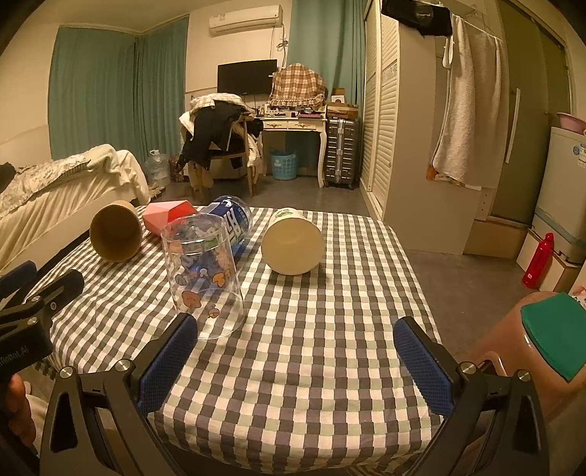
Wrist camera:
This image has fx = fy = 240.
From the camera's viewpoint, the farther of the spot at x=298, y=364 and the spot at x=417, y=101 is the spot at x=417, y=101.
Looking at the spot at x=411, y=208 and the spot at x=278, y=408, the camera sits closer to the spot at x=278, y=408.
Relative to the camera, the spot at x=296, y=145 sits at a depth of 99 inches.
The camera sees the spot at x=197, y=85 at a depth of 95 inches.
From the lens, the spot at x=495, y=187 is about 39 inches away.
